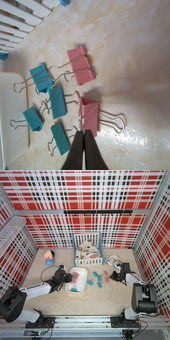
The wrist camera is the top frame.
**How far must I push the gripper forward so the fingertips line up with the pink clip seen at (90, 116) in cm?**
3.8 cm

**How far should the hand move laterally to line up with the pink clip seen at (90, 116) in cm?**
1.0 cm right

